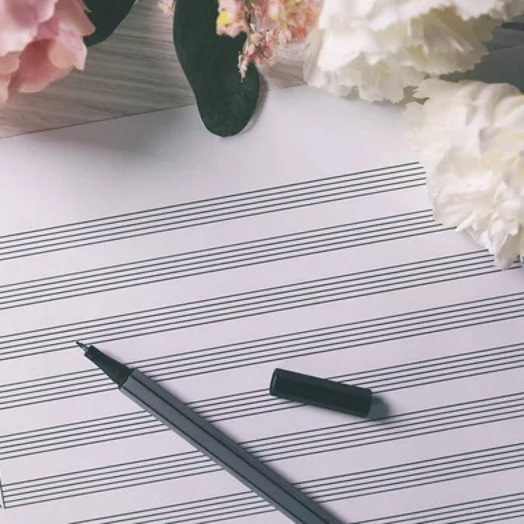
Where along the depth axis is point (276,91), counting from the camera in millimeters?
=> 402
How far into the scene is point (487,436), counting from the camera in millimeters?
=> 401
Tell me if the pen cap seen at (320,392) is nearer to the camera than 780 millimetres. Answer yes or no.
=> yes
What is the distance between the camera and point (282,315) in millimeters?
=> 402
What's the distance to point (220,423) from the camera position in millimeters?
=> 404
